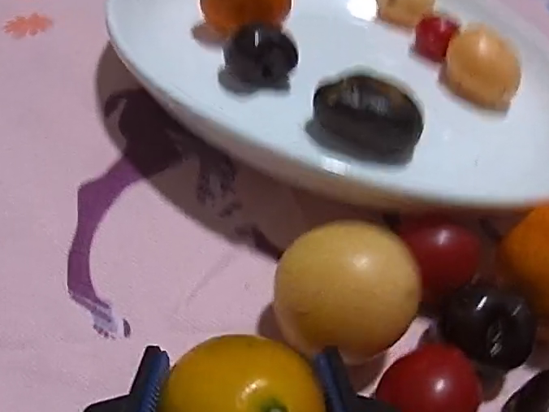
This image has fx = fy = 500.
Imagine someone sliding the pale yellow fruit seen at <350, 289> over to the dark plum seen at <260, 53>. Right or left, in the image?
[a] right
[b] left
[b] left
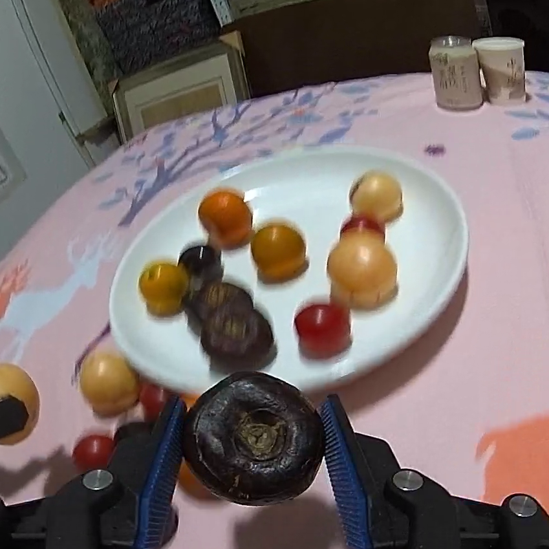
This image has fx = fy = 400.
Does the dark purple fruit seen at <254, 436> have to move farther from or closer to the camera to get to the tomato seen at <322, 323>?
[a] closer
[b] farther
[b] farther
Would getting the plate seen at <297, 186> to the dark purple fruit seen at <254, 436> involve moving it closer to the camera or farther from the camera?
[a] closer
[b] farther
[a] closer
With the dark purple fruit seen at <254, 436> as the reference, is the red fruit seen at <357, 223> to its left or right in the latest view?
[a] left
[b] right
[b] right
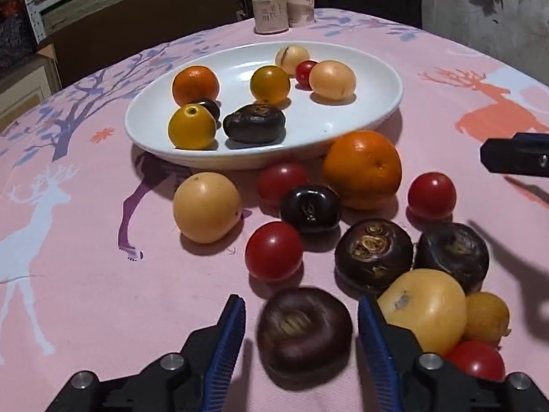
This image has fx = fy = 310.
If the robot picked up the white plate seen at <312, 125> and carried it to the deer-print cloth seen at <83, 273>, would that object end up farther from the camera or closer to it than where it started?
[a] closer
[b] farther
[a] closer
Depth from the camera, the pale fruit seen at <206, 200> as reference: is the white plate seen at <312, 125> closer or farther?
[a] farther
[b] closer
[a] farther
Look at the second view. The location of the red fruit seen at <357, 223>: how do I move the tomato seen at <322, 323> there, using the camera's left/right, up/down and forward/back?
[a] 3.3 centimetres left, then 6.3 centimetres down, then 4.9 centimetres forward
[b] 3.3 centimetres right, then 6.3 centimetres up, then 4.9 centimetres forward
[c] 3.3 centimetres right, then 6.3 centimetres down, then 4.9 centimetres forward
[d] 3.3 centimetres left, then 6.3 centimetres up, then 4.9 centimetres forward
[b] 3.3 centimetres right, then 6.3 centimetres up, then 4.9 centimetres forward
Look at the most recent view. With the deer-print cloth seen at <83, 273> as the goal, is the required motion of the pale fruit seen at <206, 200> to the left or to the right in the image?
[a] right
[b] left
[b] left
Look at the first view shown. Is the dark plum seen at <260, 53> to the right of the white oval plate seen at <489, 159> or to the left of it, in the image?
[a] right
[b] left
[b] left
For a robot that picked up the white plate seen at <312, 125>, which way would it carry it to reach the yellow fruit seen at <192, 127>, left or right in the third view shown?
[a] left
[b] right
[a] left
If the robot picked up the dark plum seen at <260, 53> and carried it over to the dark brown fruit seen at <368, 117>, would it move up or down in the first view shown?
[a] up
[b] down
[b] down
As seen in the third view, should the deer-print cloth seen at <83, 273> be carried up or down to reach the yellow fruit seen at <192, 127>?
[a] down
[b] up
[b] up
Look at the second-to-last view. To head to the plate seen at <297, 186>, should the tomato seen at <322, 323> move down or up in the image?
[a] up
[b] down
[a] up
